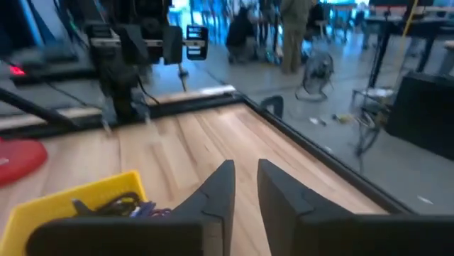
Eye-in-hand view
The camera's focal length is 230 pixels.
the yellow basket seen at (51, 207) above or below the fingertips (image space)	Below.
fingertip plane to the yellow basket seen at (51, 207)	6.0 inches.
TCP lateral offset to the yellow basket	Left by 9.6 inches.
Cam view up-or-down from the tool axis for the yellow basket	Down.
